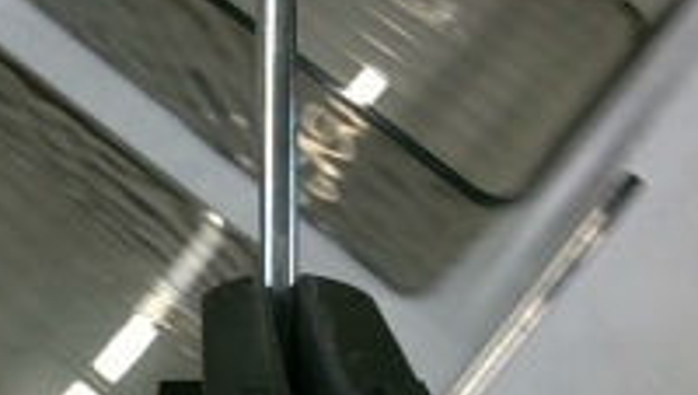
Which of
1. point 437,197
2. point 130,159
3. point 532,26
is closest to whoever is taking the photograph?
point 437,197

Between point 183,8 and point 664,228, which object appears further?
point 664,228

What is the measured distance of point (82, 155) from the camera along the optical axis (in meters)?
0.251

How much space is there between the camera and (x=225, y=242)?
0.815 ft

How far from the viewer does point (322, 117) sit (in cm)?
20.2

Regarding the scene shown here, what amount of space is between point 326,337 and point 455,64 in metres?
0.220

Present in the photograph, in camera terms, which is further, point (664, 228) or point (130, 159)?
point (664, 228)

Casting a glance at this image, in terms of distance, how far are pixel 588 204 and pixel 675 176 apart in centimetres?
3.5

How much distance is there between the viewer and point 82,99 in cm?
26.2

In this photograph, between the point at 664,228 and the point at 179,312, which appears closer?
the point at 179,312

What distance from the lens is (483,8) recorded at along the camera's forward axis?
0.305 meters

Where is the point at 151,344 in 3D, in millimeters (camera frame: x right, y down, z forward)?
(-61, 45, 227)

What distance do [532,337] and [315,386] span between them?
184 millimetres

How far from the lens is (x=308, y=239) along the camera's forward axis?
25.4cm

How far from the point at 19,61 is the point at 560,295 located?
20.2cm

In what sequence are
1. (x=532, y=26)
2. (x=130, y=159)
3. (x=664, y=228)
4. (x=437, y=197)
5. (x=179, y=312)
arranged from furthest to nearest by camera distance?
(x=532, y=26)
(x=664, y=228)
(x=130, y=159)
(x=179, y=312)
(x=437, y=197)

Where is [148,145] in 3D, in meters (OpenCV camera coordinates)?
(-0.070, -0.018, 0.259)

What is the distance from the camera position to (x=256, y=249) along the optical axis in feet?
0.823

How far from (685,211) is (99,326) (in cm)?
20.3

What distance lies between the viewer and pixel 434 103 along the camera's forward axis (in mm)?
283

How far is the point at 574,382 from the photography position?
0.250 m

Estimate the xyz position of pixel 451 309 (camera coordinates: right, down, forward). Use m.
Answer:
(0.033, 0.037, 0.254)

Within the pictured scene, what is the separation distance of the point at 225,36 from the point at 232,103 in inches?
1.11
